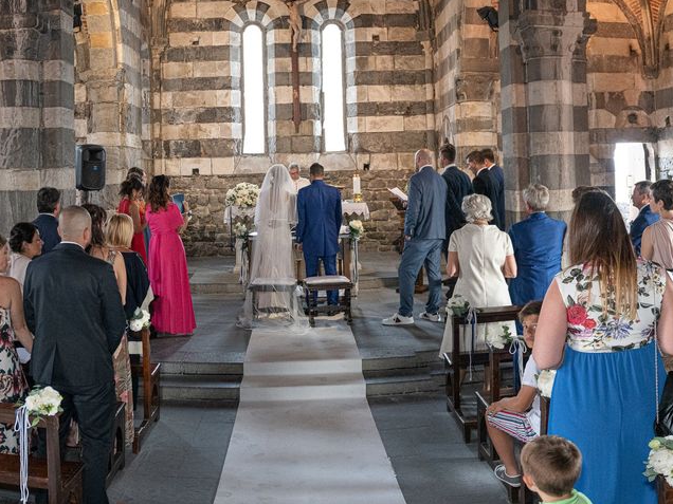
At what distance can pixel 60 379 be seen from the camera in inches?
159

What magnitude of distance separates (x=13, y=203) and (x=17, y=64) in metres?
1.48

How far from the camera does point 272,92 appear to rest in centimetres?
1631

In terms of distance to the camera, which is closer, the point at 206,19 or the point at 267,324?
the point at 267,324

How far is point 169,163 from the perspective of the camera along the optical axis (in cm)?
1620

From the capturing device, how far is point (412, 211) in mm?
8429

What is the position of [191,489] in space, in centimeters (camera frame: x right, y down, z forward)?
(-88, 144, 483)

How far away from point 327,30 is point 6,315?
13.3 meters

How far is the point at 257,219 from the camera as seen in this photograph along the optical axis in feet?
28.9

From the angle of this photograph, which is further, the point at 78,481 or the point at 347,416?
the point at 347,416

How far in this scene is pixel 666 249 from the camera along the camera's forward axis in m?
6.04

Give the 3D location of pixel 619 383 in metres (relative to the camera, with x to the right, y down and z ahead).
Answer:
(1.12, 0.52, 3.17)

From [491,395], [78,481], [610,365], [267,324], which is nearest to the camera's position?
[610,365]

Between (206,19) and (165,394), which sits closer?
(165,394)

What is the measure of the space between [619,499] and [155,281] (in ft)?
19.2

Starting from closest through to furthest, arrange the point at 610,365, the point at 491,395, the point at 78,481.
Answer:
the point at 610,365 < the point at 78,481 < the point at 491,395

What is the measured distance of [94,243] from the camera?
216 inches

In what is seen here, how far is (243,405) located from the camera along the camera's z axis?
6.60 meters

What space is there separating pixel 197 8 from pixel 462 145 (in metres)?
6.22

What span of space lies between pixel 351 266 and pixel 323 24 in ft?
22.1

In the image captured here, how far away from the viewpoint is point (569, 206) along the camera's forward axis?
29.6 feet

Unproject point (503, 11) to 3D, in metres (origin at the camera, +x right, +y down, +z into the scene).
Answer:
(1.98, -2.87, 9.49)

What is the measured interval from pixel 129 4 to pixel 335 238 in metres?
7.90
